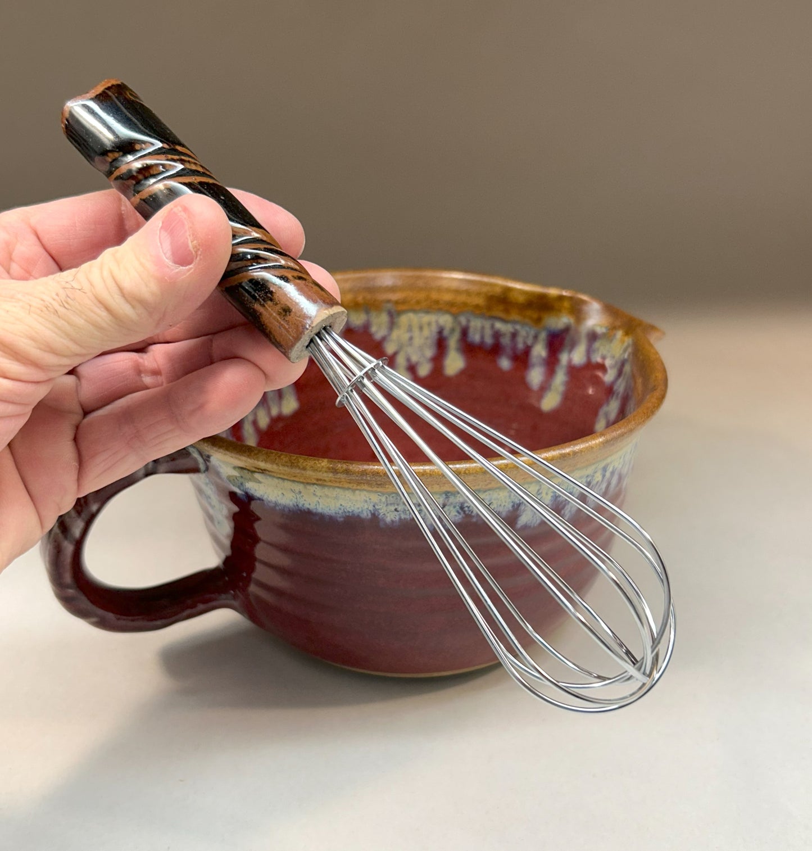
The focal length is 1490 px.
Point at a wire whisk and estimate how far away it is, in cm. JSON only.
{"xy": [394, 395], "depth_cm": 37.6}
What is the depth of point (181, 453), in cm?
43.2
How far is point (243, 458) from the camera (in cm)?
41.2
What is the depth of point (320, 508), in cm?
41.2
